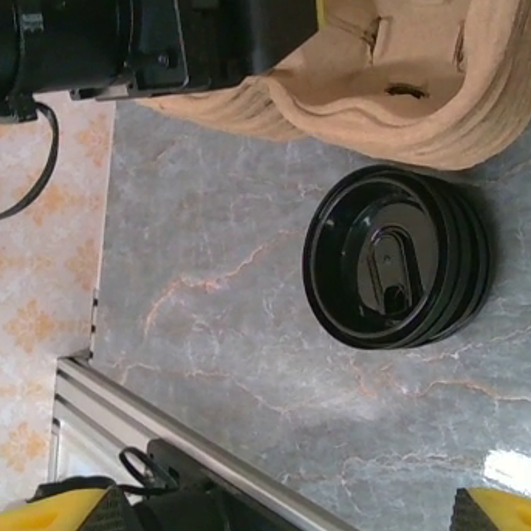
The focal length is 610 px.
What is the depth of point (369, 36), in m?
0.28
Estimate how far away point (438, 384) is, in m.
0.33
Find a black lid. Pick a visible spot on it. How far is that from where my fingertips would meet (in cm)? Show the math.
Where the fingertips would meet: pixel (285, 515), depth ≈ 9.3 cm
Black lid: pixel (395, 245), depth ≈ 30.2 cm
Forward = object depth − fingertip depth = 30.2 − 9.3 = 20.9 cm
Right of the fingertips ≈ 5.5 cm
Down from the fingertips ≈ -5.6 cm
Straight-line distance = √(forward² + right² + down²) = √(20.9² + 5.5² + (-5.6)²) = 22.3 cm
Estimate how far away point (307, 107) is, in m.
0.26
